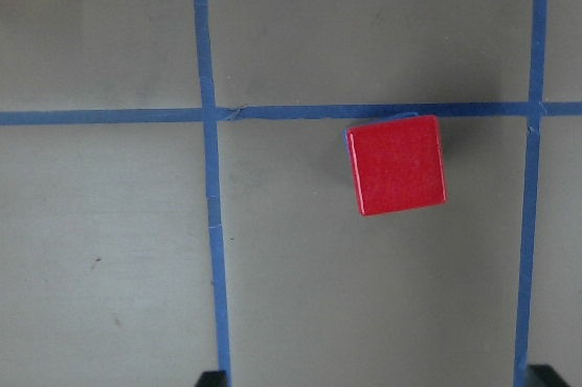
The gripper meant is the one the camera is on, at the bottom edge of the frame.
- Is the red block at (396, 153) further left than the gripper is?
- no
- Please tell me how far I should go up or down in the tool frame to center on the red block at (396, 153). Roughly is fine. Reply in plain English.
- The TCP, moving up or down in the gripper frame to center on the red block at (396, 153), needs to go 3 inches up.
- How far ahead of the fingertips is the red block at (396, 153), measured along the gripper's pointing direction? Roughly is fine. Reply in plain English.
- To be level with the red block at (396, 153), the gripper must still advance 6 inches.
